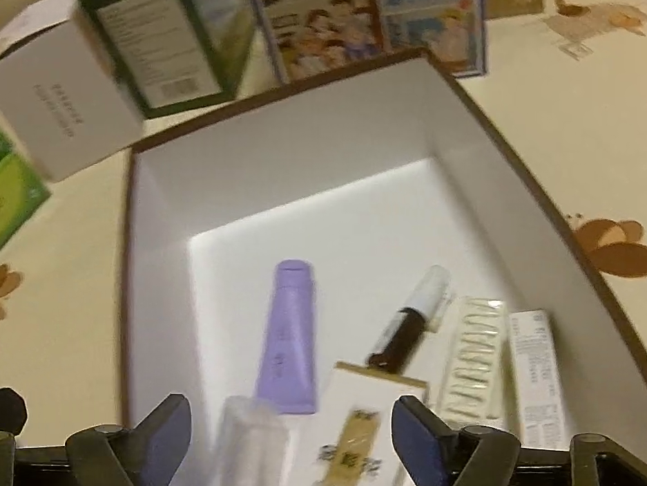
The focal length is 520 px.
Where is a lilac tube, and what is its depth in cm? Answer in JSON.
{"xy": [290, 336], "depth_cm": 36.0}
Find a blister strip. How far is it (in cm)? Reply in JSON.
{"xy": [475, 362], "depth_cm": 28.6}
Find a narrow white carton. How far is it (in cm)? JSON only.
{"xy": [534, 371], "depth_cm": 27.4}
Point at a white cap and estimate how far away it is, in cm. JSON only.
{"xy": [430, 290], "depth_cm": 35.4}
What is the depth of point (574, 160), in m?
0.406
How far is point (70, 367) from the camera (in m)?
0.422
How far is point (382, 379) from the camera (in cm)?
30.4
